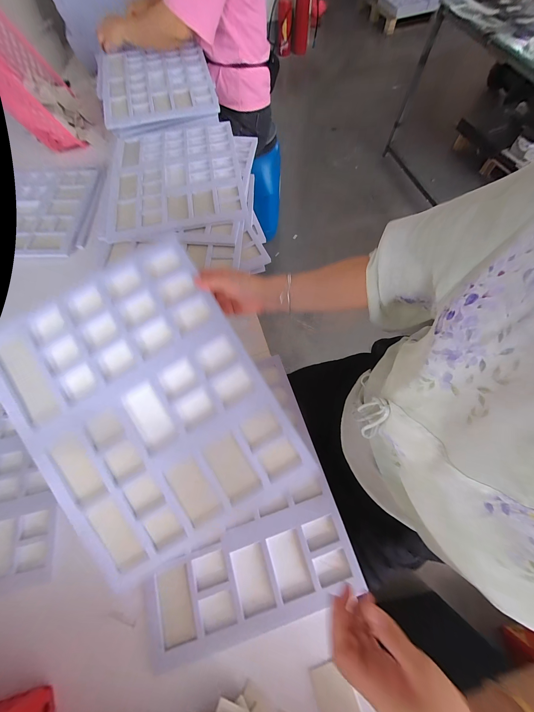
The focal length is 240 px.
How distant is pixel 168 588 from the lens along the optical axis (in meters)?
0.381

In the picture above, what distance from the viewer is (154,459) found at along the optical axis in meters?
0.344

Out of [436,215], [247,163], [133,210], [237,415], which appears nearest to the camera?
[436,215]

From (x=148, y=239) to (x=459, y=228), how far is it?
0.613m

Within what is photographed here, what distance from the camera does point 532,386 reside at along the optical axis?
148 millimetres

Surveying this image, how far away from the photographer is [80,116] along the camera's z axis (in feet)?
2.867

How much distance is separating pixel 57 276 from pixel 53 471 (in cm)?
57.3

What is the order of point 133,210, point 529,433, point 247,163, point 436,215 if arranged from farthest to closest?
point 247,163 > point 133,210 > point 436,215 > point 529,433

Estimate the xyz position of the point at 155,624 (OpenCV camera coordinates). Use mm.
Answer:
(-178, 427, 377)

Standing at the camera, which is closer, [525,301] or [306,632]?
[525,301]

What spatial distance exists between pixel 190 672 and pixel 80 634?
0.611ft

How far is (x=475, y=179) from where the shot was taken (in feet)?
5.467

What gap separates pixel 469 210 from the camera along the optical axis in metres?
0.184

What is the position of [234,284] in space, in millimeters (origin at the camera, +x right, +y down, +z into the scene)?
(-50, -109, 361)

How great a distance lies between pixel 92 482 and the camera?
1.129 feet

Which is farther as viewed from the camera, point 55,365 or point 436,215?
point 55,365

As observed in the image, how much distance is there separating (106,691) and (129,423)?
411 millimetres

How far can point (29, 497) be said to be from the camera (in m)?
0.456

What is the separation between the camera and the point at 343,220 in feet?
5.139

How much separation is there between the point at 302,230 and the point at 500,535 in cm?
172.7

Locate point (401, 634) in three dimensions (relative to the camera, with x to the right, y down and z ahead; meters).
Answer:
(0.132, 0.271, 0.231)

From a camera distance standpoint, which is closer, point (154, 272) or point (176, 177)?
point (154, 272)

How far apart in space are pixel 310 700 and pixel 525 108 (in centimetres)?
288.8
